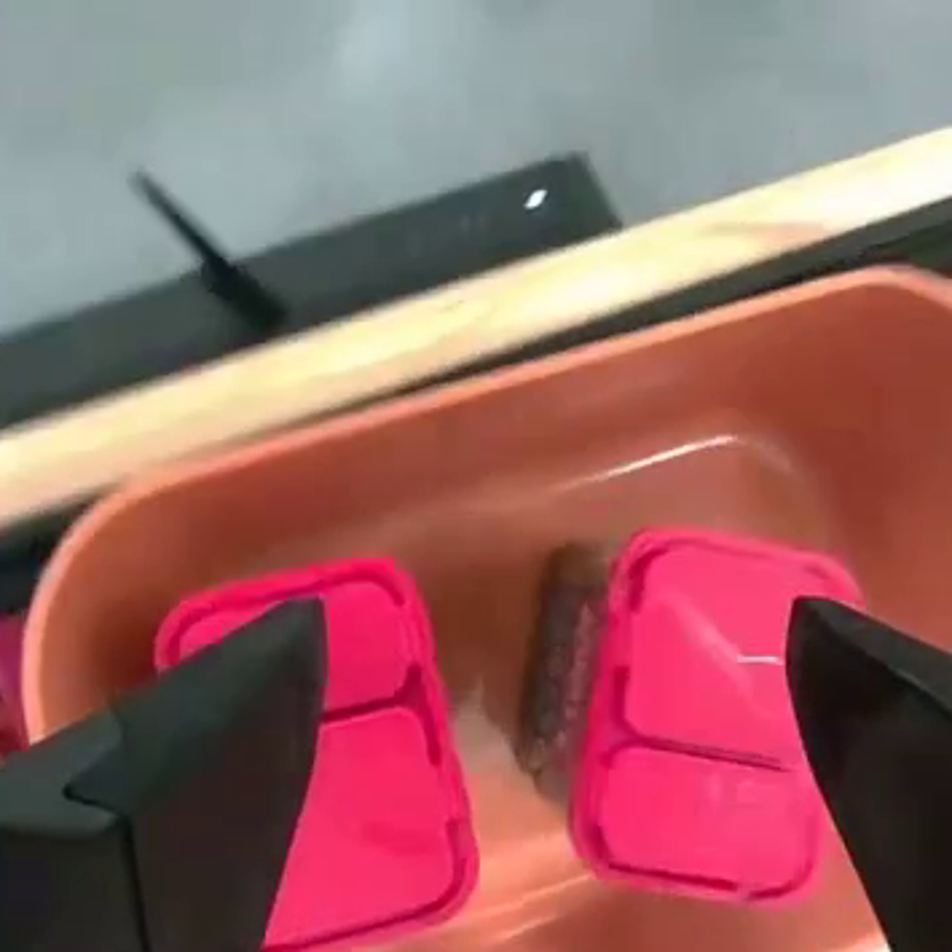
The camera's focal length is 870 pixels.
Operator: Left/right offset of the red boxes near (x=711, y=711) with respect to the end effector?
Robot: 3.0 cm to the right.
Operator: what's the forward distance to the red boxes near (x=711, y=711) from the fingertips along the approach axis
Robot: 3.5 cm.
Operator: How should the TCP move vertically in its camera image, up or down, to point straight at the red boxes near (x=711, y=711)?
Robot: Down.
